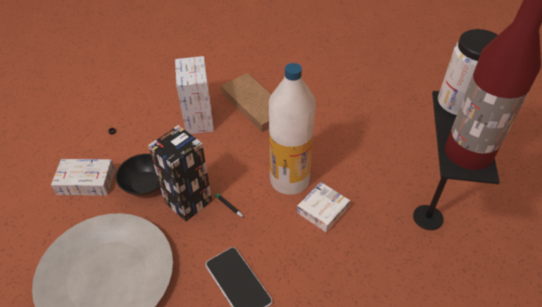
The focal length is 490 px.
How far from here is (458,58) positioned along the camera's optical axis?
0.780m

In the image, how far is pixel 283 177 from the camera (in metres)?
1.024

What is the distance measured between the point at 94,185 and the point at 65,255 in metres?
0.160

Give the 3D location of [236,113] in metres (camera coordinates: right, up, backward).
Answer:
(-0.088, 0.100, -1.232)

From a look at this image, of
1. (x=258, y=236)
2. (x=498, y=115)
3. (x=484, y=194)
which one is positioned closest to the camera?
(x=498, y=115)

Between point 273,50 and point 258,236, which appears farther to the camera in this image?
point 273,50

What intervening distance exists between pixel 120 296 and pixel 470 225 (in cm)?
70.8

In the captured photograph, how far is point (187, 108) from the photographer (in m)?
1.123

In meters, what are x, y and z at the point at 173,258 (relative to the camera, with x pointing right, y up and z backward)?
(-0.193, -0.207, -0.962)

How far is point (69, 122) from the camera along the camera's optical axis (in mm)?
1217

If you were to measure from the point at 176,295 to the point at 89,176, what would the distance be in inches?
13.32

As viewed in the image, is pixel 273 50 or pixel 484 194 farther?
pixel 273 50

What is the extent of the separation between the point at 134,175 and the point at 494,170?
0.734 metres

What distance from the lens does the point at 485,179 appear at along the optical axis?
0.758m

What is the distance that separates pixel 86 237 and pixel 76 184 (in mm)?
126

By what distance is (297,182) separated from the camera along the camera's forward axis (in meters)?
1.036

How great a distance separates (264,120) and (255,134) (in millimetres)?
41

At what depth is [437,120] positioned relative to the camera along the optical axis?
84.5 centimetres

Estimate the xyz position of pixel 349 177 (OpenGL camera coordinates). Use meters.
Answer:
(0.175, -0.053, -1.094)

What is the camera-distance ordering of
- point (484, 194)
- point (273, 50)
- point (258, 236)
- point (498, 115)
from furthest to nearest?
point (273, 50) > point (484, 194) > point (258, 236) > point (498, 115)

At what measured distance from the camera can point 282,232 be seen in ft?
3.281

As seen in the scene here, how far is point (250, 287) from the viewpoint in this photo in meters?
0.910
